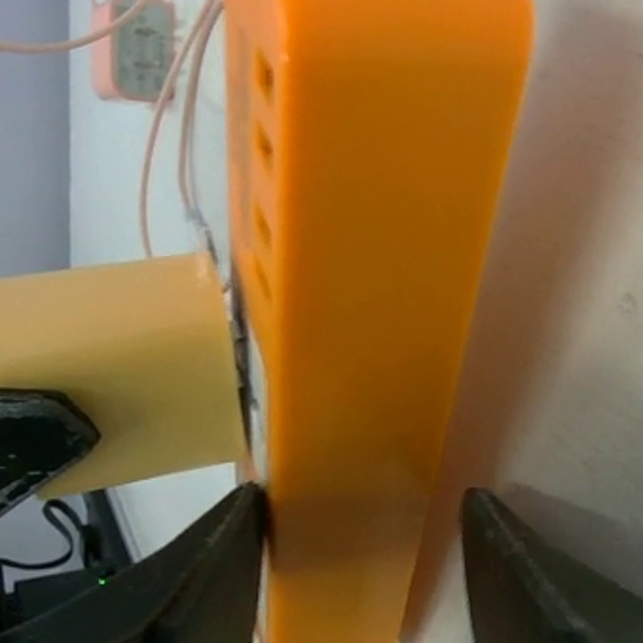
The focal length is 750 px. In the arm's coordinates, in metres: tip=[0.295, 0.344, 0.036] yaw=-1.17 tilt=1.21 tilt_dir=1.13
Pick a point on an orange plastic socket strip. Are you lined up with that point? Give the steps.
Orange plastic socket strip: at (376, 63)
Spot straight below the gripper: (364, 505)
Offset right in the picture ~ 0.052 m
Offset up in the picture ~ 0.065 m
Picture right, in the arm's axes = (cos(yaw), sin(yaw)) = (cos(-1.17), sin(-1.17)) = (0.390, -0.921)
Picture up, in the arm's axes = (-sin(yaw), cos(yaw)) = (0.921, 0.390)
Move = offset right * picture right + offset up * picture up = 0.052 * (0.390, -0.921) + 0.065 * (0.921, 0.390) = (0.080, -0.023) m
Goal = tip + move = (0.295, 0.344) + (0.080, -0.023) = (0.375, 0.321) m
Distance to move = sqrt(0.080**2 + (-0.023)**2) = 0.083 m
Lined up (within 0.02 m)? 0.083 >= 0.02, so no
